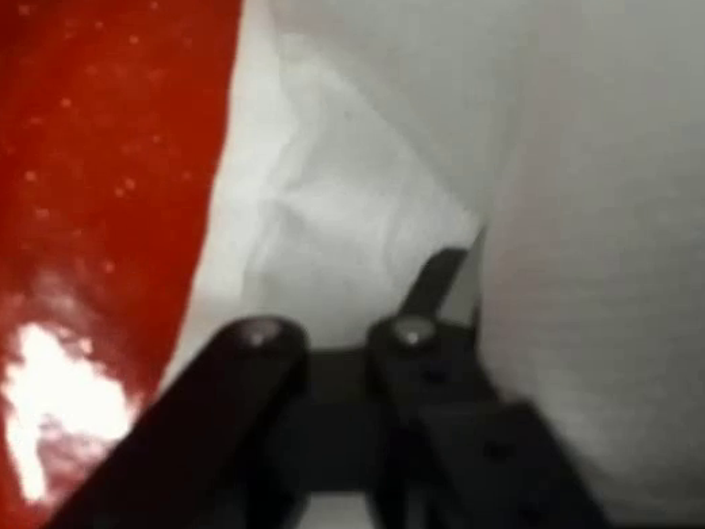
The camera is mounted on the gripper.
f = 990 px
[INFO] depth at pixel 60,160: 16.5 centimeters.
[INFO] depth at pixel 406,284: 15.7 centimeters.
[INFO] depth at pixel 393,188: 15.4 centimeters.
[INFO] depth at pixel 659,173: 10.0 centimeters.
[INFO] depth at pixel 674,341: 10.4 centimeters.
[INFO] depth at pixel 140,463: 10.4 centimeters.
